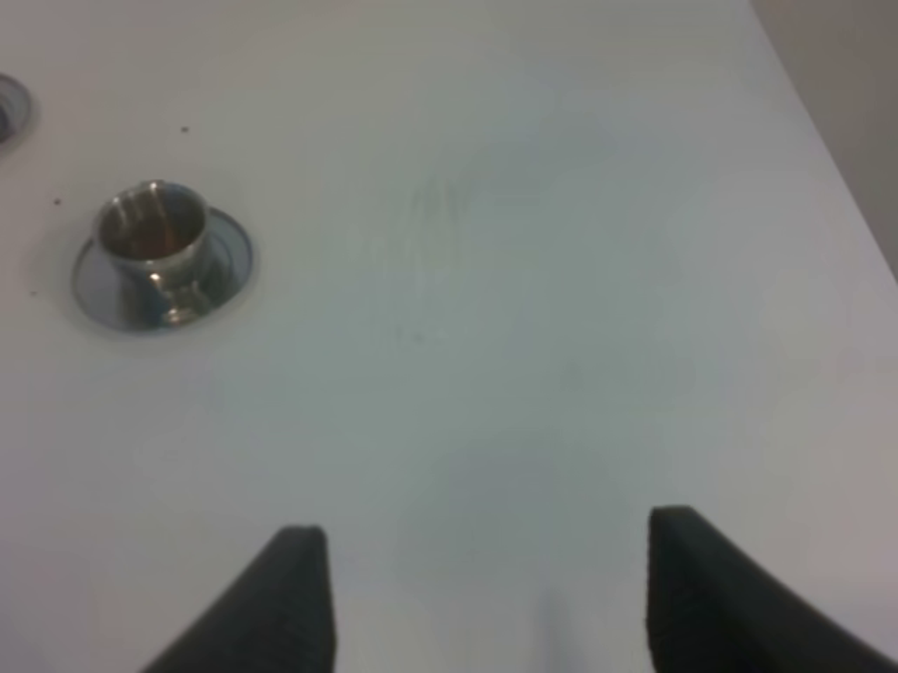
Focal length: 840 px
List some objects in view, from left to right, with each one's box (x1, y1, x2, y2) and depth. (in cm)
1. metal saucer: [72, 208, 254, 332]; 44.7 cm
2. metal cup: [94, 181, 215, 327]; 44.5 cm

